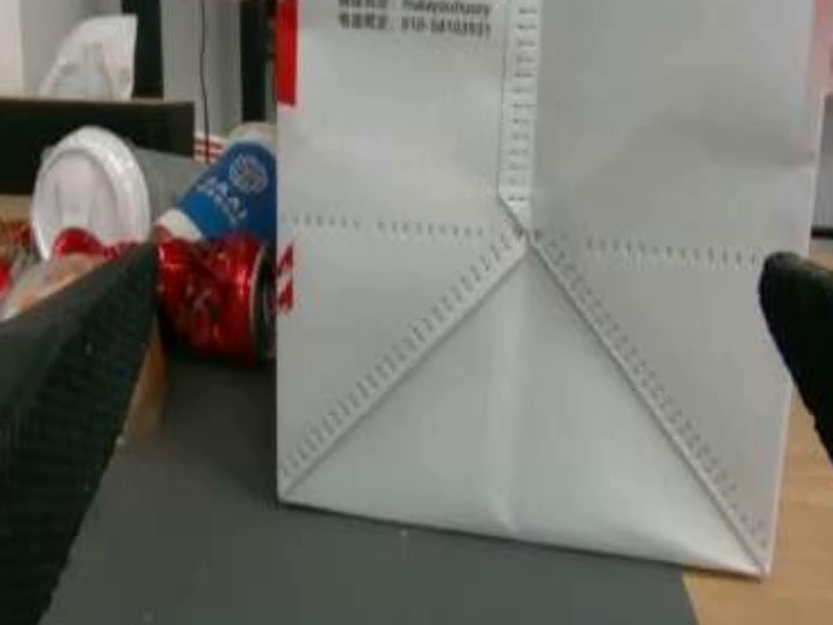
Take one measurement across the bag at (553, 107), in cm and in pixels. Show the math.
True size ≈ 18.4 cm
Opposite edges: (278, 81), (818, 133)
Apparent size = √((818 - 278)² + (133 - 81)²) = 542 px
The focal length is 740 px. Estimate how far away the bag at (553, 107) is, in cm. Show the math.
Distance from the camera = focal length · true size / apparent size = 740 · 18.4 / 542 = 25.1 cm
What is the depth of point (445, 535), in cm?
28.3
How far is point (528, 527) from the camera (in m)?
0.28
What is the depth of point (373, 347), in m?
0.28
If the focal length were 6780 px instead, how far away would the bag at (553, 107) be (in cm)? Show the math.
Distance from the camera = focal length · true size / apparent size = 6780 · 18.4 / 542 = 230.2 cm
